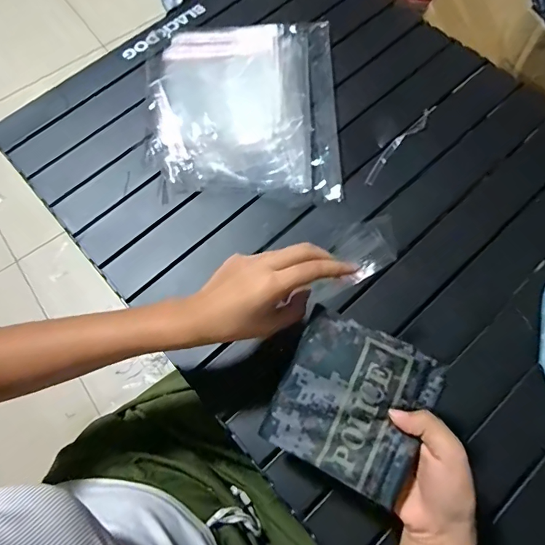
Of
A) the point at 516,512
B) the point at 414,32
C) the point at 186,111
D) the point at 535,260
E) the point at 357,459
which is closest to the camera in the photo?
the point at 357,459

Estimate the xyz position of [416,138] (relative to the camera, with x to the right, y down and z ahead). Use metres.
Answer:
(0.188, -0.176, 0.550)

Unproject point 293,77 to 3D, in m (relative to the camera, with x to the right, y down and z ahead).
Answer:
(0.030, -0.272, 0.585)

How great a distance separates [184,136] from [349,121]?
221 mm

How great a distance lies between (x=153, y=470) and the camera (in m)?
0.450

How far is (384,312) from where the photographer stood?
0.465m

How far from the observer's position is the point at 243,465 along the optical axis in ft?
1.588

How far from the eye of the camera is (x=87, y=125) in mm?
585

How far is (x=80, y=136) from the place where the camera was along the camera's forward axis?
58.0 centimetres

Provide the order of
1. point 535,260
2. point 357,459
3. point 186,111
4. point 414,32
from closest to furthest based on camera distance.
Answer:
point 357,459 < point 535,260 < point 186,111 < point 414,32

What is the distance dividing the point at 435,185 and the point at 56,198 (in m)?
0.483

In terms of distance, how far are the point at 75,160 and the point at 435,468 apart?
21.78 inches

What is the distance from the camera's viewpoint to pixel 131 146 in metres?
0.567

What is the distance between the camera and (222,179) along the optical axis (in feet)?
1.752

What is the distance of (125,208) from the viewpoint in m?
0.536

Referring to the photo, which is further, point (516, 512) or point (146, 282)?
point (146, 282)

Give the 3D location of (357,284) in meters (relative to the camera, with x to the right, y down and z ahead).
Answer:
(0.097, 0.014, 0.477)

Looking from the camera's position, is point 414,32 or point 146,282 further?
point 414,32

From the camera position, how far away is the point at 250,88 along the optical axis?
0.578 m

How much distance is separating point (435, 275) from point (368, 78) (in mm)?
306

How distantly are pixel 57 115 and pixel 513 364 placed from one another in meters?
0.660

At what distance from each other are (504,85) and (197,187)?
1.460 ft

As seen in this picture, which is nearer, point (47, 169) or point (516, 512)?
point (516, 512)
